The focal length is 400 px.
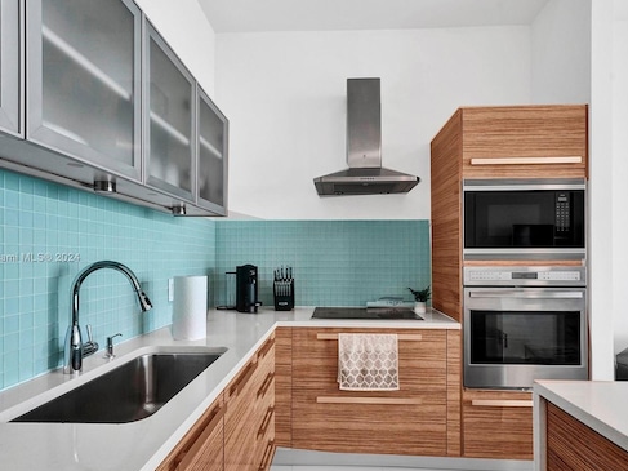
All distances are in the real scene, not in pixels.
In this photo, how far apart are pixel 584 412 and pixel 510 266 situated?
149 centimetres

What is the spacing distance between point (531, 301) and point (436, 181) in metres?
1.04

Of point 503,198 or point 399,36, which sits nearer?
point 503,198

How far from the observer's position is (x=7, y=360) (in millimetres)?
1153

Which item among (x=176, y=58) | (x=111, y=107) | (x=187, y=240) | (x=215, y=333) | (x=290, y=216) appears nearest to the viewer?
(x=111, y=107)

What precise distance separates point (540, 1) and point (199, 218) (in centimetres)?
273

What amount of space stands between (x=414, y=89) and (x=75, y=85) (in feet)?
8.35

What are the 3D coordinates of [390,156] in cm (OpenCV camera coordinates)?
(57, -58, 303)

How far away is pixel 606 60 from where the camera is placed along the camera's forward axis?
2.24 m

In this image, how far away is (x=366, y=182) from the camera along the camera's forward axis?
2631 mm

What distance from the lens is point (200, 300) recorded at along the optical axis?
183 cm

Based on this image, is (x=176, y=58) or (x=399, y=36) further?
(x=399, y=36)

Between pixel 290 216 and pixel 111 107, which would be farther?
pixel 290 216

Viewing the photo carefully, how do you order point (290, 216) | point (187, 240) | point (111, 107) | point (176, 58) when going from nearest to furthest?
1. point (111, 107)
2. point (176, 58)
3. point (187, 240)
4. point (290, 216)

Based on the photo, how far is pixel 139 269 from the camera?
6.51ft

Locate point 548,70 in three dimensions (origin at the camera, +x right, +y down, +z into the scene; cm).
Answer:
(159, -111, 273)

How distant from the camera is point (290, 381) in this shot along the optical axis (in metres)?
2.39

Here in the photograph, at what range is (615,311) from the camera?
9.43ft

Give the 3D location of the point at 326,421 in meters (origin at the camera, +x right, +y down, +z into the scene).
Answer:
(0.08, 1.12, 2.35)

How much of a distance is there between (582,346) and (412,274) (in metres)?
1.16

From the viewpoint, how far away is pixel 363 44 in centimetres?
308

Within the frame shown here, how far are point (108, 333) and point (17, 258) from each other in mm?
567

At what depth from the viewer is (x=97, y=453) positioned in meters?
0.75
